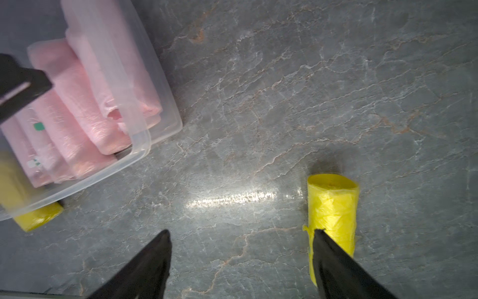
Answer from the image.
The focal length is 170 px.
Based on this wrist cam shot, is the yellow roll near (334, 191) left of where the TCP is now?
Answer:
no
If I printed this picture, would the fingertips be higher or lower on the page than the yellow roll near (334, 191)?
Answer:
lower
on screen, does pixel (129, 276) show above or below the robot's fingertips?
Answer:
below
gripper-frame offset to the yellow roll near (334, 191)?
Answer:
right by 0.093 m / down by 0.024 m / forward by 0.069 m
